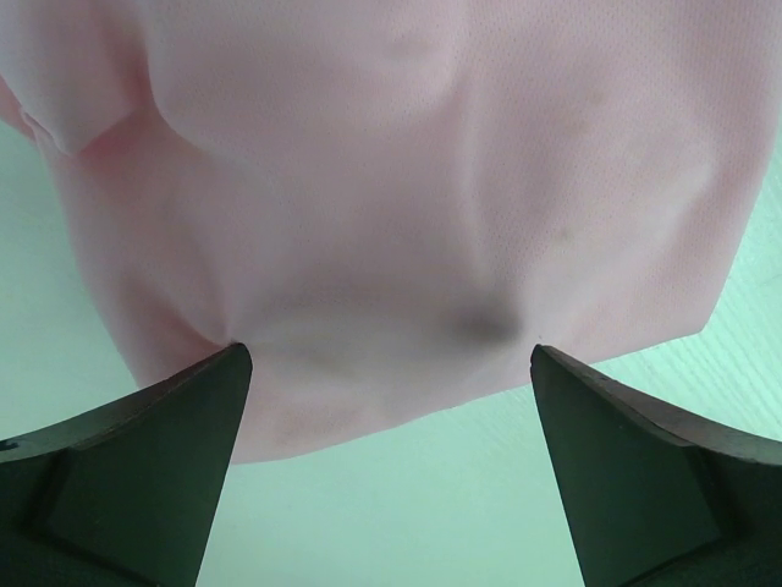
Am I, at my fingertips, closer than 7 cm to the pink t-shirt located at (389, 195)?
yep
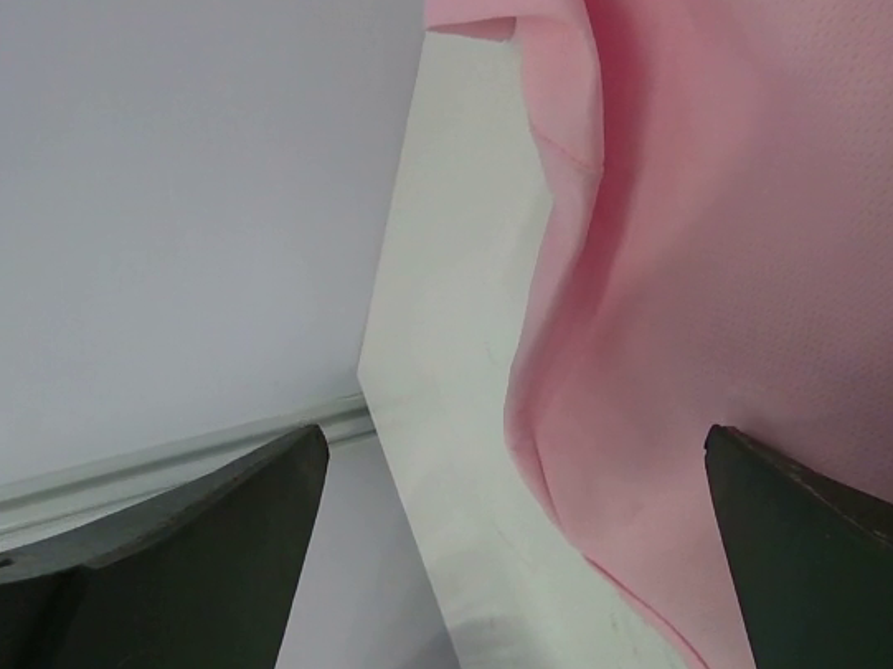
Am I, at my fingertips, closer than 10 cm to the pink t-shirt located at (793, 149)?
yep
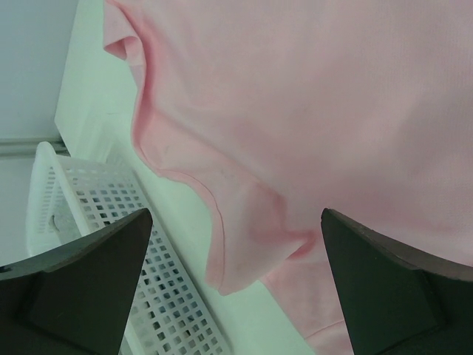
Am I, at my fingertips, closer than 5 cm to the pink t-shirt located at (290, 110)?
nope
